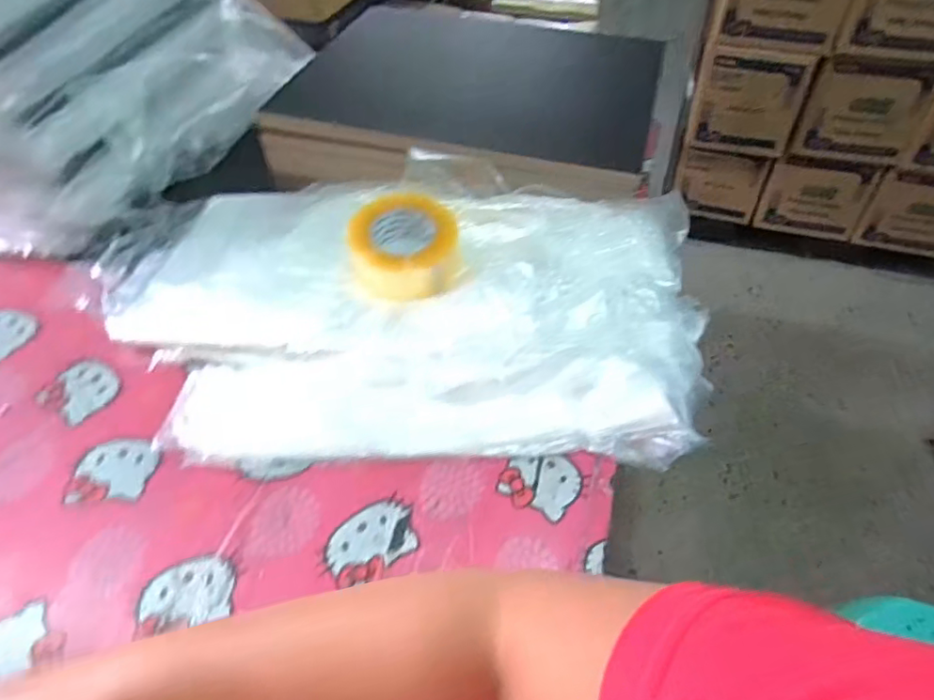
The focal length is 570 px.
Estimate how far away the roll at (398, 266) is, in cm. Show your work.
Edges: (347, 245), (459, 245)
Real span: about 13.7 cm
Apparent span = 459 - 347 = 112 px
Distance = focal length * real span / apparent span = 570 * 13.7 / 112 = 69.7 cm
